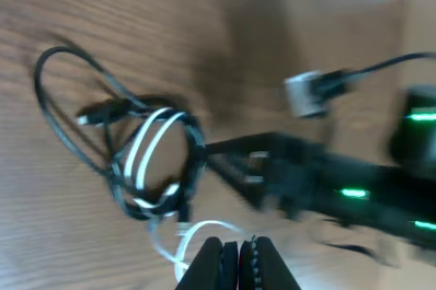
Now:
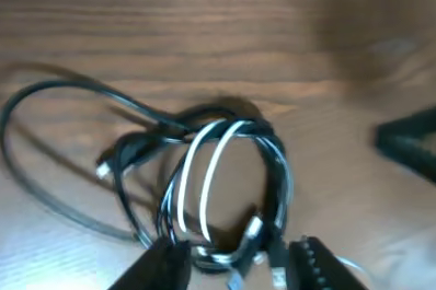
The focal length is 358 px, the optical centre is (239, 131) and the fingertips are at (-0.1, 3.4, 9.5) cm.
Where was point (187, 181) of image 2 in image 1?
[140, 145]
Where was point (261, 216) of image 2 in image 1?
[179, 182]
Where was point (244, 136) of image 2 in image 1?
[181, 123]
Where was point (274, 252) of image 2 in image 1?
[182, 211]
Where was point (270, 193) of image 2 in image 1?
[186, 169]
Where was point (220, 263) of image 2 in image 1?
[144, 210]
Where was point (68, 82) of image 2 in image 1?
[76, 52]
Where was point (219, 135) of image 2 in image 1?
[166, 118]
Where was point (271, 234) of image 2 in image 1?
[183, 197]
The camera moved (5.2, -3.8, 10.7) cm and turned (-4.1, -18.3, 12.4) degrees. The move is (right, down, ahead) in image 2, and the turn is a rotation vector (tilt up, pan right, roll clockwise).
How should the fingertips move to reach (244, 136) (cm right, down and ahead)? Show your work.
Match in image 1: (181, 123)
Lens distortion: small
Without the rotation = (181, 123) rotated by (4.1, 18.3, -12.4) degrees = (292, 98)
Disparity in x = 292 - 244 = 48 px
Pixels from centre = 292 - 239 = 53 px
Depth = (focal length · move right - pixels from centre · move ahead) / disparity = (358 · 5.2 - 53 · 10.7) / 48 = (1861.6 - 567.1) / 48 = 1294.5 / 48 = 27.0 cm
Right of the camera = (x - centre x) · depth / focal length = (244 - 239) · 27.0 / 358 = 0.4 cm
Down from the camera = (y - centre y) · depth / focal length = (136 - 131) · 27.0 / 358 = 0.4 cm
From the fingertips = (right, down, depth) - fingertips = (0.4, 0.4, 27.0) - (-0.1, 3.4, 9.5) = (0.5, -3.0, 17.5) cm
Between the fingers? no
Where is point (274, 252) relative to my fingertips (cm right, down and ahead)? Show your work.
Match in image 1: (182, 211)
Lens distortion: small
Without the rotation = (182, 211) rotated by (4.1, 18.3, -12.4) degrees = (312, 183)
Disparity in y = 183 - 252 = -69 px
Pixels from centre = 183 - 131 = 52 px
Depth = (focal length · move down - pixels from centre · move ahead) / disparity = (358 · (-3.8) - 52 · 10.7) / (-69) = (-1360.4 - 556.4) / (-69) = -1916.8 / (-69) = 27.8 cm
Right of the camera = (x - centre x) · depth / focal length = (274 - 239) · 27.8 / 358 = 2.7 cm
Down from the camera = (y - centre y) · depth / focal length = (252 - 131) · 27.8 / 358 = 9.4 cm
From the fingertips = (right, down, depth) - fingertips = (2.7, 9.4, 27.8) - (-0.1, 3.4, 9.5) = (2.8, 6.0, 18.3) cm
Between the fingers? no
